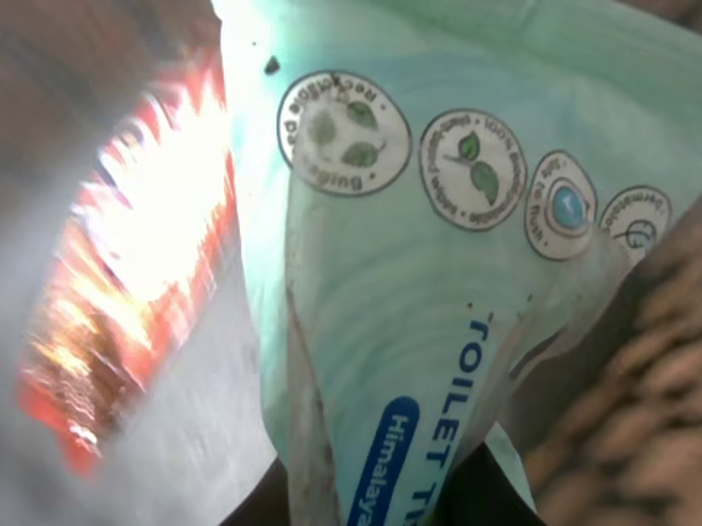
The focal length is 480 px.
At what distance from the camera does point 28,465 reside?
21.0 centimetres

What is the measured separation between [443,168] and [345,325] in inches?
1.01

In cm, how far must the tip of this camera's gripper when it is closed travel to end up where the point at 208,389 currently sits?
13.4

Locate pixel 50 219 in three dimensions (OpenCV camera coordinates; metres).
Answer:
(-0.125, -0.018, 0.201)

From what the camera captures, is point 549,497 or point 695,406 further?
point 549,497

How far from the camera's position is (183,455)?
0.692 ft

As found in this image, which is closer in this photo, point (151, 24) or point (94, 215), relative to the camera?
point (151, 24)

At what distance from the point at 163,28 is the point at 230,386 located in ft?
0.486

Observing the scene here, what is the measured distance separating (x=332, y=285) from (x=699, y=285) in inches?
7.25

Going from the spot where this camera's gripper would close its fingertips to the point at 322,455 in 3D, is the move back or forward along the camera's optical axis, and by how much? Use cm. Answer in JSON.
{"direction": "back", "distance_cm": 3.1}

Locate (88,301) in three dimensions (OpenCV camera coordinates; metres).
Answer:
(-0.110, 0.016, 0.204)

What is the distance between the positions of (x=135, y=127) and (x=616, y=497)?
230 millimetres

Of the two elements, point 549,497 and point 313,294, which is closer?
point 313,294

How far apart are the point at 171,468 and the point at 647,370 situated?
0.203 metres

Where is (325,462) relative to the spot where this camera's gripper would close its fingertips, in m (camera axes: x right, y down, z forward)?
(-0.007, -0.007, -0.032)

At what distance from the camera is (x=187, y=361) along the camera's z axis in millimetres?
209

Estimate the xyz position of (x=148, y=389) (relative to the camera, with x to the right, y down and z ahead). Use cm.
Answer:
(-8.8, 5.5, 20.9)

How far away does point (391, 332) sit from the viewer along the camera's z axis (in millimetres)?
66

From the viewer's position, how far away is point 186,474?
0.211m

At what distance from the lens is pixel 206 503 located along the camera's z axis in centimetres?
21.2

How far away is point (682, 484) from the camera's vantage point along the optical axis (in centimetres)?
14.3

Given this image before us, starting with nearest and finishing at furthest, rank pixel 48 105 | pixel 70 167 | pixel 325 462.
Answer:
pixel 325 462, pixel 48 105, pixel 70 167

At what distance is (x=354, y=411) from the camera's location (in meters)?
0.064

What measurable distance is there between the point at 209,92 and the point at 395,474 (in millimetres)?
180

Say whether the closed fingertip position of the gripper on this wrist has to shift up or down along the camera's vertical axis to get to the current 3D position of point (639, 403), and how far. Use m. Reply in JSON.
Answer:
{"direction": "down", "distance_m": 0.019}

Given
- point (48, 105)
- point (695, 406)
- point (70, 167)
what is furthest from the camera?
point (70, 167)

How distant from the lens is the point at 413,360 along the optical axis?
0.066 metres
